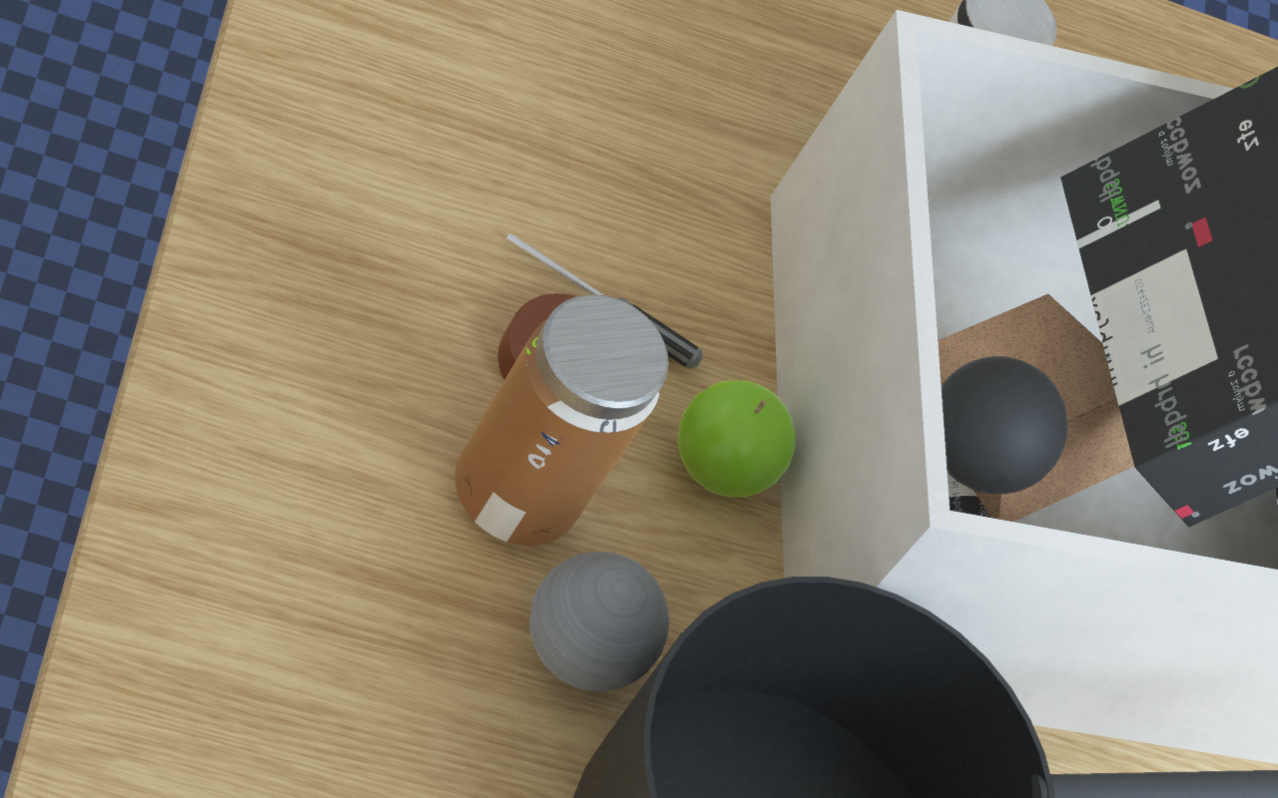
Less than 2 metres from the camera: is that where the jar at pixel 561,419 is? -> Yes.
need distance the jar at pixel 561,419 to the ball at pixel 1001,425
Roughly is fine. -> 0.2 metres.
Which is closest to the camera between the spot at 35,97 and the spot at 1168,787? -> The spot at 1168,787.
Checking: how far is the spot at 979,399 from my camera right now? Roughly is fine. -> 1.4 metres.
